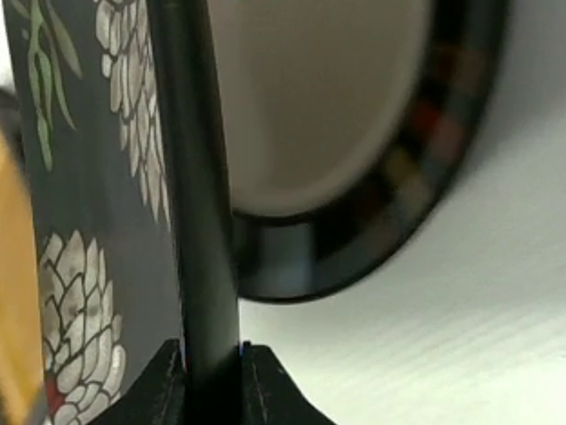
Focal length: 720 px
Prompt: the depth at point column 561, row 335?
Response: 222 millimeters

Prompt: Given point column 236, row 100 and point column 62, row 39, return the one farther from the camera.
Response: point column 236, row 100

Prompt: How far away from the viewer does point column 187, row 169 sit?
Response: 117 millimeters

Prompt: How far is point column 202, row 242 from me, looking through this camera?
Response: 118 millimeters

